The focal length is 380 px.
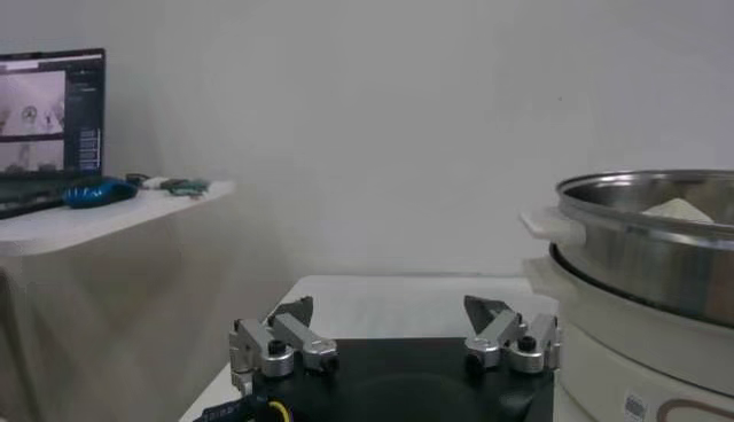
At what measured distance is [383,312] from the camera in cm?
61.1

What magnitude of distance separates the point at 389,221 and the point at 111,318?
731mm

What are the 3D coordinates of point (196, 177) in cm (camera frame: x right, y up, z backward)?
(-36.7, 7.9, -79.1)

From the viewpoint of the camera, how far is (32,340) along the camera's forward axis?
970mm

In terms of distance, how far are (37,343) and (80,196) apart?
31.03 inches

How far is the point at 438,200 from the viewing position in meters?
0.71

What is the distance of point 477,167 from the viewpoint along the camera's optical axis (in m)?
0.69

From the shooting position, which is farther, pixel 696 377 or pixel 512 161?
pixel 512 161

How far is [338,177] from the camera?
2.421 feet

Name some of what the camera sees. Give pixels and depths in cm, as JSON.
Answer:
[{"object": "laptop", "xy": [52, 126], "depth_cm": 69.8}]

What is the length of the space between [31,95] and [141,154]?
205 mm

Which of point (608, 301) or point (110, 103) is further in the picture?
point (110, 103)

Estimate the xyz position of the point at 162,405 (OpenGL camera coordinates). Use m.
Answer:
(-0.530, -0.485, -0.949)

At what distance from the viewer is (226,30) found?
0.71 meters

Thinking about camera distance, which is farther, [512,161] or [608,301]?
[512,161]

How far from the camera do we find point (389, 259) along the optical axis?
758 mm

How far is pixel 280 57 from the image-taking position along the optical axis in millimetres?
705

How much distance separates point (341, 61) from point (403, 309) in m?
0.45
